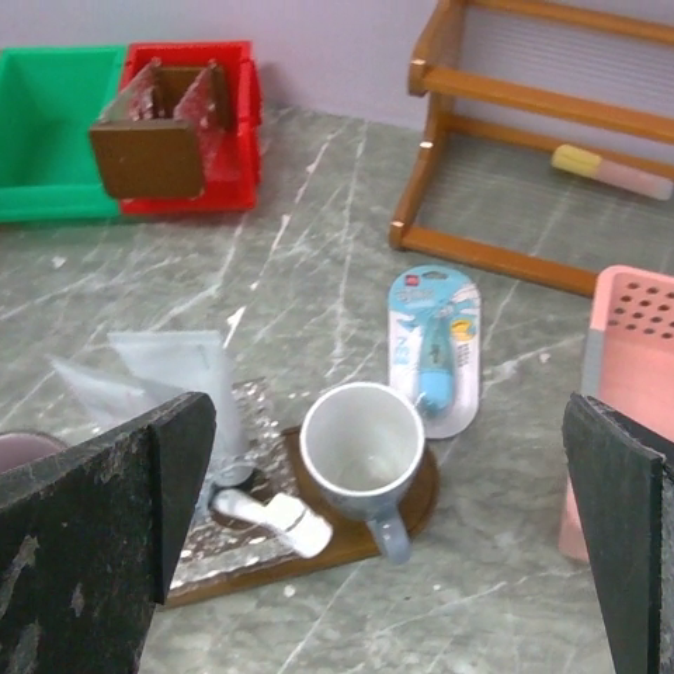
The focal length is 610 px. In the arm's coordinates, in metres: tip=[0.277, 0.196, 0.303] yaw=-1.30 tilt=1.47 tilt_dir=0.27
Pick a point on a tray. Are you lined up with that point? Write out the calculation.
Tray: at (351, 546)
Where the gripper would land, going straight down: (385, 622)
Gap right in the image ~ -0.022 m
Gap up in the image ~ 0.040 m
Image right, in the arm's axes = (cos(yaw), sin(yaw)) = (cos(-1.30), sin(-1.30)) = (0.267, -0.964)
Image up, in the arm's axes = (-sin(yaw), cos(yaw)) = (0.964, 0.267)
Move = gap right * image right + gap up * image up = -0.022 * (0.267, -0.964) + 0.040 * (0.964, 0.267) = (0.033, 0.032) m
New position = tip + move = (0.277, 0.196) + (0.033, 0.032) = (0.310, 0.228) m
Distance to move = sqrt(0.033**2 + 0.032**2) = 0.046 m
Lined up (within 0.02 m)? 0.046 >= 0.02, so no
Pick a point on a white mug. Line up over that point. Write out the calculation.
White mug: at (362, 424)
Where the gripper would land, going straight down: (385, 622)
Gap right in the image ~ -0.016 m
Gap up in the image ~ 0.099 m
Image right, in the arm's axes = (cos(yaw), sin(yaw)) = (cos(-1.30), sin(-1.30)) = (0.267, -0.964)
Image up, in the arm's axes = (-sin(yaw), cos(yaw)) = (0.964, 0.267)
Move = gap right * image right + gap up * image up = -0.016 * (0.267, -0.964) + 0.099 * (0.964, 0.267) = (0.091, 0.042) m
New position = tip + move = (0.277, 0.196) + (0.091, 0.042) = (0.368, 0.238) m
Distance to move = sqrt(0.091**2 + 0.042**2) = 0.100 m
Lined up before the move (within 0.02 m)? 0.100 >= 0.02, so no
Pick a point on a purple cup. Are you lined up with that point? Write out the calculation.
Purple cup: at (7, 450)
Where the gripper would land, going straight down: (385, 622)
Gap right in the image ~ -0.212 m
Gap up in the image ~ 0.068 m
Image right, in the arm's axes = (cos(yaw), sin(yaw)) = (cos(-1.30), sin(-1.30)) = (0.267, -0.964)
Image up, in the arm's axes = (-sin(yaw), cos(yaw)) = (0.964, 0.267)
Move = gap right * image right + gap up * image up = -0.212 * (0.267, -0.964) + 0.068 * (0.964, 0.267) = (0.009, 0.223) m
New position = tip + move = (0.277, 0.196) + (0.009, 0.223) = (0.286, 0.419) m
Distance to move = sqrt(0.009**2 + 0.223**2) = 0.223 m
Lined up (within 0.02 m)? 0.223 >= 0.02, so no
